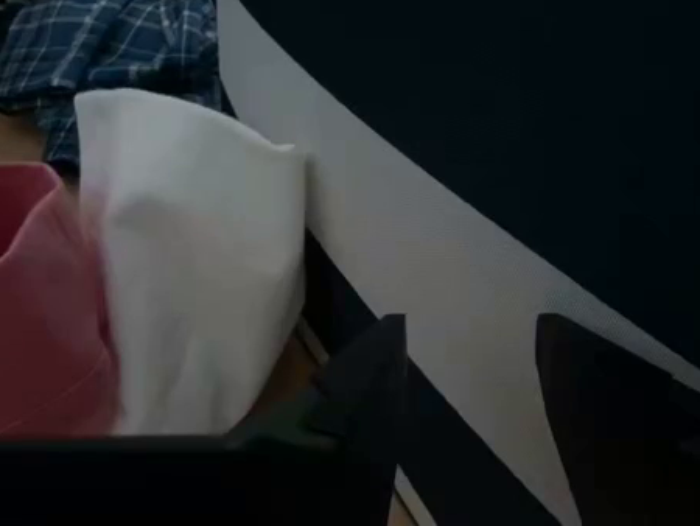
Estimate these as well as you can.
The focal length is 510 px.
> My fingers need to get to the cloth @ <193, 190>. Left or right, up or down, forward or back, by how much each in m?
left: 0.086, then up: 0.015, then forward: 0.066
